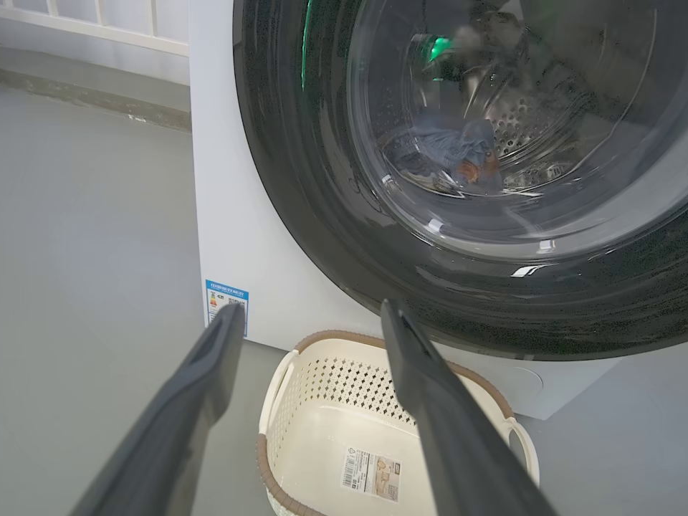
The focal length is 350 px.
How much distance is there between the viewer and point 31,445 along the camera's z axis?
373 millimetres

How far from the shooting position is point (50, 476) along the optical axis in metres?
0.359

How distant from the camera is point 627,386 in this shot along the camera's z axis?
0.655 m

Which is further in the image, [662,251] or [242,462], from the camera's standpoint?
[242,462]

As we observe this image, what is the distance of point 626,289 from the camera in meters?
0.335

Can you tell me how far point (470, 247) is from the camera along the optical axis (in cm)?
37.2

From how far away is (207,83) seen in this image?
0.962ft

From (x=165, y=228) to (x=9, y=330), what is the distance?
0.300 m

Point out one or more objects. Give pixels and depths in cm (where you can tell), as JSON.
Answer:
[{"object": "clothes", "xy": [450, 151]}, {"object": "washing machine", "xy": [231, 179], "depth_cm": 35.4}]

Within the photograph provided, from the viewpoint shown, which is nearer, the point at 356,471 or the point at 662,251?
the point at 662,251

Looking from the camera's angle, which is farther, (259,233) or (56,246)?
(56,246)

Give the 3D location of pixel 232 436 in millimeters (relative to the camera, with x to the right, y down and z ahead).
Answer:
(-144, 231, 445)

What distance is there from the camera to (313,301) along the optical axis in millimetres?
458

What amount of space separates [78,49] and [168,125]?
1.515 ft

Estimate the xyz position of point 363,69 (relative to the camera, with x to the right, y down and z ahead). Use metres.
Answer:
(0.016, -0.160, 0.291)

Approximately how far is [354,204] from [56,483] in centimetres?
44.5

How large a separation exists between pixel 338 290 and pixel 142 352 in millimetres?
308

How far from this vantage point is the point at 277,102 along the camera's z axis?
0.280 m
